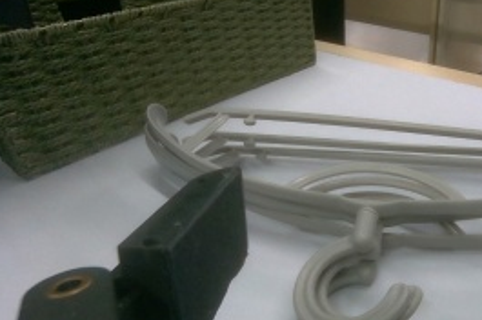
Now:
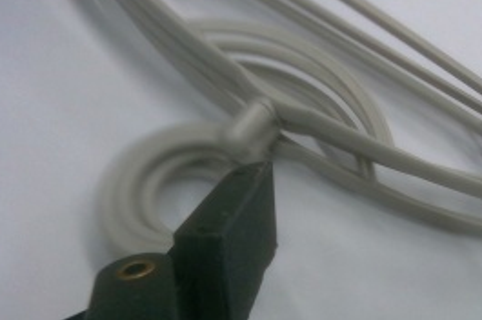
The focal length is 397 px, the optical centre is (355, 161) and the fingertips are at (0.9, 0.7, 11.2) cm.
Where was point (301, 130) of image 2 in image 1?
[397, 220]
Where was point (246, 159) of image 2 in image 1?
[373, 254]
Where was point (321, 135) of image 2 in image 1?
[413, 216]
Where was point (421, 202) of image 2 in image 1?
out of view
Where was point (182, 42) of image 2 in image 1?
[289, 199]
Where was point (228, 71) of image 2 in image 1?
[329, 203]
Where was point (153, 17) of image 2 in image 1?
[259, 195]
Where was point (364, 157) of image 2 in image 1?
[449, 219]
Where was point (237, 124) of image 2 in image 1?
[359, 230]
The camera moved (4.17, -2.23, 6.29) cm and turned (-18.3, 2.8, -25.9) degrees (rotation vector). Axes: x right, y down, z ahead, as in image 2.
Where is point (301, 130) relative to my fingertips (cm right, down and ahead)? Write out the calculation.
Match in image 1: (397, 220)
Lens distortion: small
Corrected for the turn = (397, 220) rotated by (18.3, -2.8, 25.9) degrees = (376, 105)
Parallax in x = 376 - 301 = 75 px
Pixels from centre = 376 - 355 = 21 px
Depth = (focal length * move right - pixels from centre * move ahead) / parallax = (397 * 4.17 - 21 * 6.29) / 75 = (1655.49 - 132.09) / 75 = 1523.4 / 75 = 20.3 cm
Right of the camera = (x - centre x) * depth / focal length = (301 - 355) * 20.3 / 397 = -2.8 cm
Down from the camera = (y - centre y) * depth / focal length = (130 - 161) * 20.3 / 397 = -1.6 cm
Offset = (right, down, depth) - fingertips = (-2.8, -1.6, 20.3) - (0.9, 0.7, 11.2) = (-3.7, -2.3, 9.1) cm
Between the fingers? no
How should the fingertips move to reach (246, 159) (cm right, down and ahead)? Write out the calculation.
Match in image 1: (373, 254)
Lens distortion: small
Corrected for the turn = (373, 254) rotated by (18.3, -2.8, 25.9) degrees = (340, 124)
Parallax in x = 340 - 246 = 94 px
Pixels from centre = 340 - 355 = -15 px
Depth = (focal length * move right - pixels from centre * move ahead) / parallax = (397 * 4.17 - (-15) * 6.29) / 94 = (1655.49 - (-94.35)) / 94 = 1749.84 / 94 = 18.6 cm
Right of the camera = (x - centre x) * depth / focal length = (246 - 355) * 18.6 / 397 = -5.1 cm
Down from the camera = (y - centre y) * depth / focal length = (159 - 161) * 18.6 / 397 = -0.1 cm
Offset = (right, down, depth) - fingertips = (-5.1, -0.1, 18.6) - (0.9, 0.7, 11.2) = (-6.0, -0.8, 7.4) cm
Between the fingers? no
